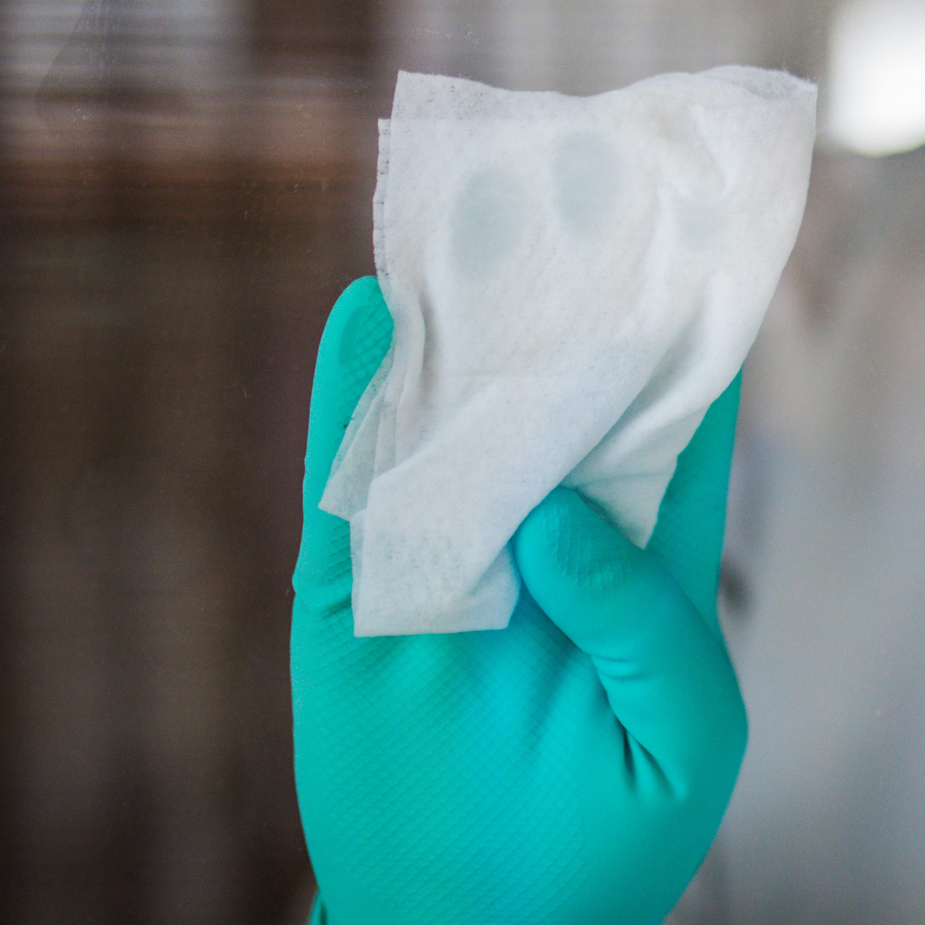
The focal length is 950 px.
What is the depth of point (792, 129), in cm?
22.0
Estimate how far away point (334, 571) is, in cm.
22.8
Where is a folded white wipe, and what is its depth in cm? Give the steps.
Pixel: (554, 317)
Edge pixels: (359, 633), (725, 67)
Size in the image = √((725 - 359)² + (633 - 67)²) = 674 px
Real size ≈ 15.0 cm
Distance from the camera = focal length · real size / size in the image = 950 · 15.0 / 674 = 21.1 cm
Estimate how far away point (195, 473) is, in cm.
24.9
